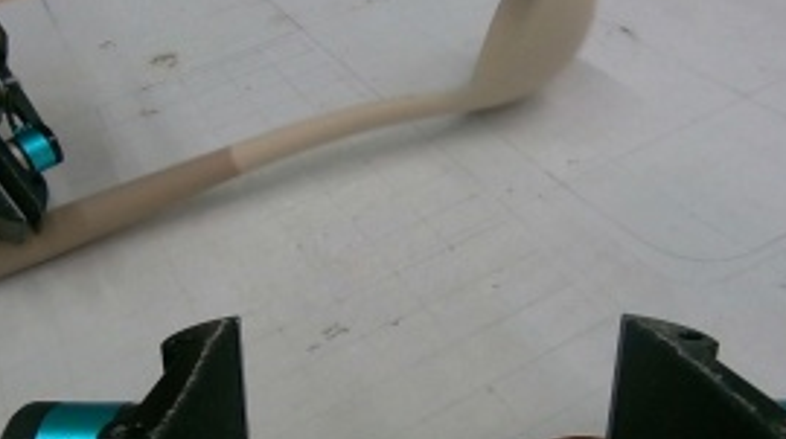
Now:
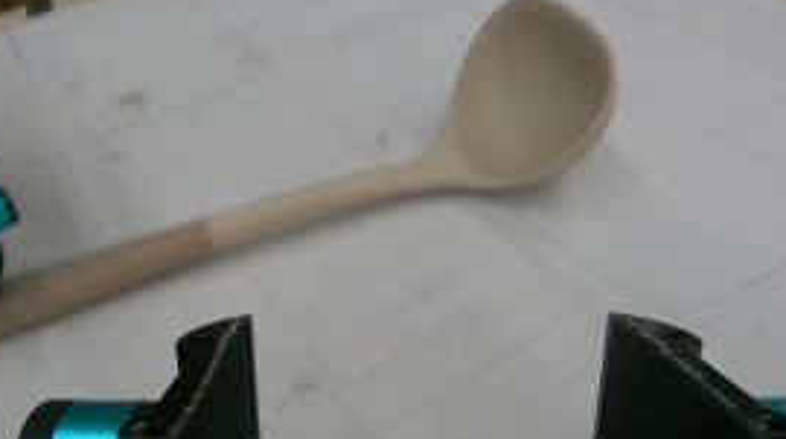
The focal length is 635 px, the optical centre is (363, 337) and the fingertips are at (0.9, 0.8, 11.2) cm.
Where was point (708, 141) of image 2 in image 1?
[738, 100]
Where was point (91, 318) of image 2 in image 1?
[130, 244]
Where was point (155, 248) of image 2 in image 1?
[185, 175]
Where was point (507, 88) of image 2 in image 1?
[540, 29]
